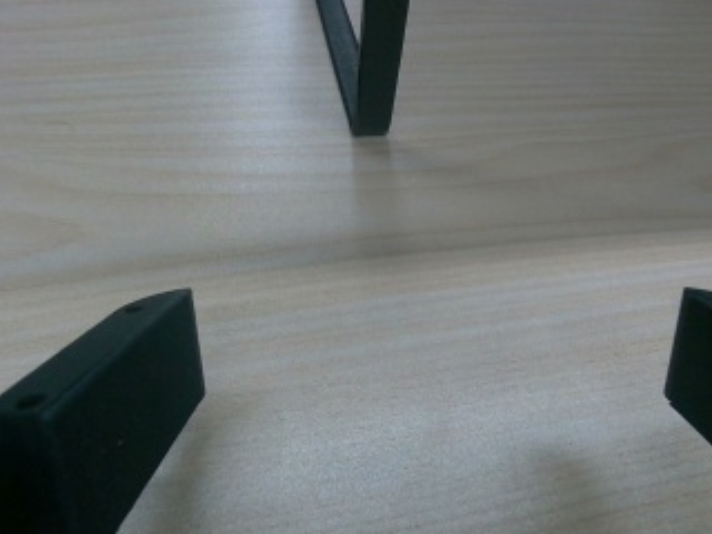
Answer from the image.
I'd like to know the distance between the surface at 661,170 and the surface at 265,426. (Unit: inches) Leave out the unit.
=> 8.9
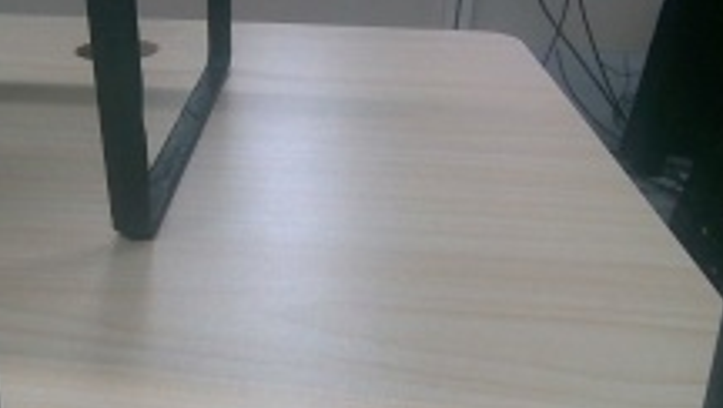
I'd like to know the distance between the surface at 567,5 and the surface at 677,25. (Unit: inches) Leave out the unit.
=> 12.4
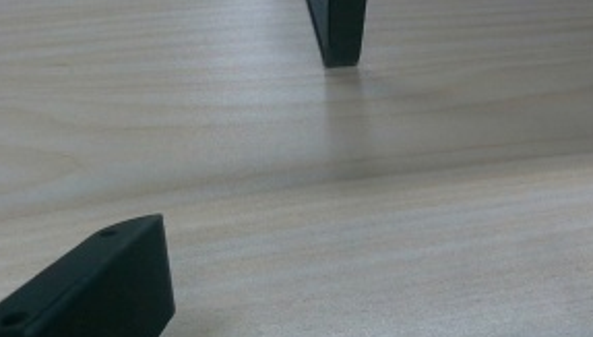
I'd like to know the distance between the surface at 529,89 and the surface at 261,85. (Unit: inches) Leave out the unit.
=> 5.4
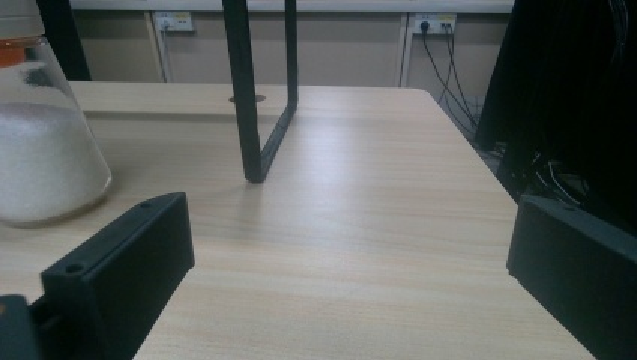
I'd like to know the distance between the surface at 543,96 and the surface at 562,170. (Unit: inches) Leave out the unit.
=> 13.5
